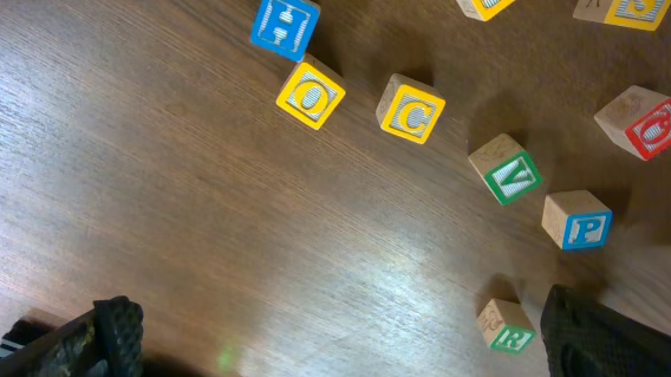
Distance to the spot at column 480, row 293 exceeds distance to the spot at column 428, row 67 by how much, in millimeters? Format: JSON
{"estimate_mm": 95}
Depth of the spot at column 212, row 356 from the viewer, in millimeters? Format: JSON
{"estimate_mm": 376}
Compute the depth difference, the spot at column 332, row 320 minus the spot at column 551, row 138. Give it in millimeters. Format: JSON
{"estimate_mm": 86}
What's the depth to the spot at column 404, row 270, in millimeters? Format: JSON
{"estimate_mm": 324}
So how far away from us is the spot at column 611, row 151 in this picture, in millimeters? Format: JSON
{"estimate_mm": 272}
How far does the spot at column 212, row 356 sit from the spot at column 611, row 151, in millimeters? Format: JSON
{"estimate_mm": 384}
